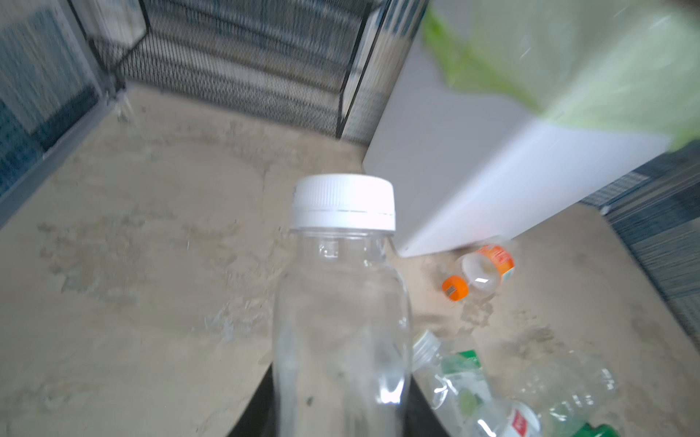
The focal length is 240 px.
Is the orange label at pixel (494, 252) positioned on the right or on the left of the white cap at pixel (334, 201), as seen in the image?
A) left
B) right
Answer:
B)
Would the robot find the white cap at pixel (334, 201) too wide for its fingers, which open to 3 cm?
A) Yes
B) No
Answer:
B)
Is the orange label supposed to come closer to the camera or go farther from the camera to get to the white cap at pixel (334, 201)?
A) closer
B) farther
Answer:
A)
